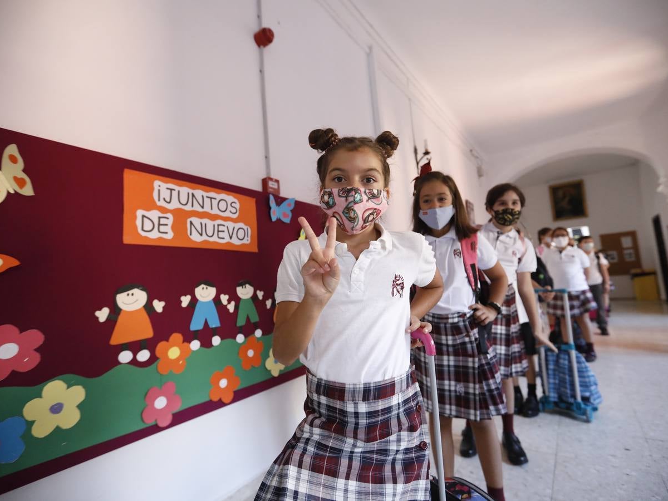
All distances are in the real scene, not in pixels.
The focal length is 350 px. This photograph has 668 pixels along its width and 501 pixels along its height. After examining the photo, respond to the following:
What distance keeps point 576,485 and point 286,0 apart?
10.4 ft

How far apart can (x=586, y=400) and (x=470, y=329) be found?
1.71 metres

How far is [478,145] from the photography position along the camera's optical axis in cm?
690

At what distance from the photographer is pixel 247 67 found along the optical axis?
6.04 ft

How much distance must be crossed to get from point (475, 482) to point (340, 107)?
2518mm

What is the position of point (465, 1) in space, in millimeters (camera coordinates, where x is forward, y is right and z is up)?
(3092, 1164, 2195)

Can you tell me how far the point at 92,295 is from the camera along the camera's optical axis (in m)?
1.10

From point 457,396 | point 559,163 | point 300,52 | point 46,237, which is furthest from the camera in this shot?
point 559,163

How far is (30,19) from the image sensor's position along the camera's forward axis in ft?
3.49

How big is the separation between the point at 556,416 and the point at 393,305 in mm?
2452

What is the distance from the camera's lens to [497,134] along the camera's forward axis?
6.47m

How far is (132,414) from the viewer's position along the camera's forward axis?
1.16 m

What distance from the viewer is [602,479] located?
1.79 metres

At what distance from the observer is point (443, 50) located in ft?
12.4

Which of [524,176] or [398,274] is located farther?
[524,176]

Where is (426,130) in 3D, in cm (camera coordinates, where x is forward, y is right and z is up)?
(443, 117, 152)

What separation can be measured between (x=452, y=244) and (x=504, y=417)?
4.02 feet

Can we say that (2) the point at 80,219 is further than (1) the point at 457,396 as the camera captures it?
No

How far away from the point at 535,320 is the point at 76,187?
2.46 metres

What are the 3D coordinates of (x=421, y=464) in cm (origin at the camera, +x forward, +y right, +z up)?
(93, 23, -57)

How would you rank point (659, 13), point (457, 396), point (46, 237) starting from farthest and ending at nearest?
point (659, 13) → point (457, 396) → point (46, 237)

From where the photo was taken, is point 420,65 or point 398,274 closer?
point 398,274

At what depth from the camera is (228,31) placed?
1746 millimetres
